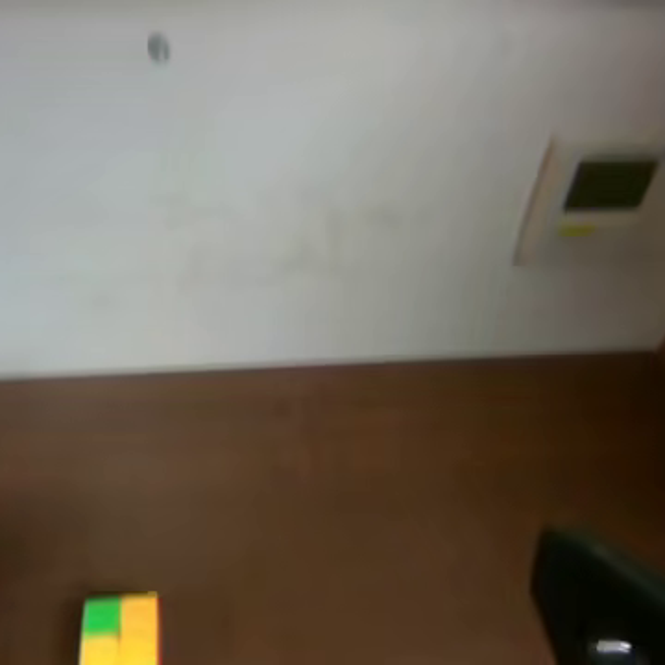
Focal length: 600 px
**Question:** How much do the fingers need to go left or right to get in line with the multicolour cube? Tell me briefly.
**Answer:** Looks like 9.5 centimeters left.

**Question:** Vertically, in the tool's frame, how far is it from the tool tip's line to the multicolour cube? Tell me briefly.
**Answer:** Roughly 27.4 centimeters down.

